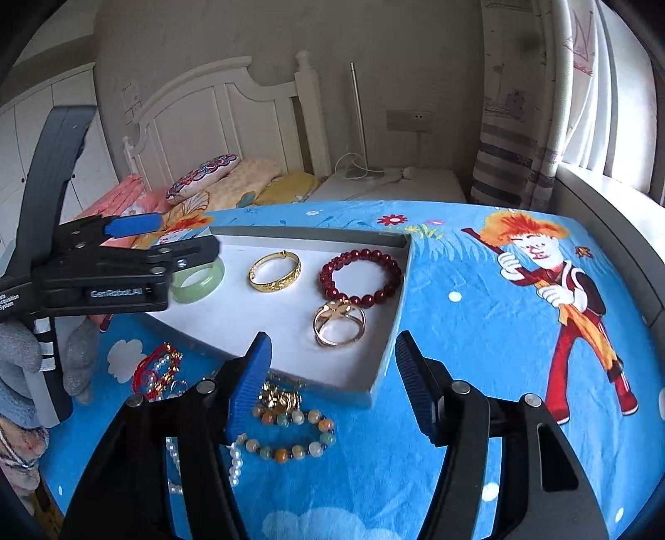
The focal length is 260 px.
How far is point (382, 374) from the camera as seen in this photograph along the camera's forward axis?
14.5cm

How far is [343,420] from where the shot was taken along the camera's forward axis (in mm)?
152

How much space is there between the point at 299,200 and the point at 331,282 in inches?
27.96

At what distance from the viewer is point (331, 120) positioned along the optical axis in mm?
936

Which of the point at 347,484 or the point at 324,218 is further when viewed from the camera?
the point at 324,218

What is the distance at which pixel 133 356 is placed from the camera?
0.695ft

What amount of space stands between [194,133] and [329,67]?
80.8 cm

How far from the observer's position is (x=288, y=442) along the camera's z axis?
0.143m

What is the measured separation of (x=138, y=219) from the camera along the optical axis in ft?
0.597

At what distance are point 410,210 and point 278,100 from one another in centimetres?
91.6

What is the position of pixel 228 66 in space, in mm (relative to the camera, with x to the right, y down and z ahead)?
(-487, -961, 810)

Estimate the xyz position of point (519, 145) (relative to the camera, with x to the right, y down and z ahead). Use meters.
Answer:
(0.509, -0.357, 0.501)

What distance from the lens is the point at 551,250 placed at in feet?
0.795

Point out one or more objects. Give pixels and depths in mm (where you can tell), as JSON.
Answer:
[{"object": "rose-gold bangle", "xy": [338, 309]}, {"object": "green bangle", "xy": [208, 276]}, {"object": "tray", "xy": [249, 328], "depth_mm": 225}, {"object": "multicolour bead bracelet", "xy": [282, 454]}]

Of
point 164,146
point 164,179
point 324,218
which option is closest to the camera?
point 324,218

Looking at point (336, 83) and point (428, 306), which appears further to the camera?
point (336, 83)

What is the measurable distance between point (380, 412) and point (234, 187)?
3.102 ft

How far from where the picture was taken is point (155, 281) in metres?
0.100
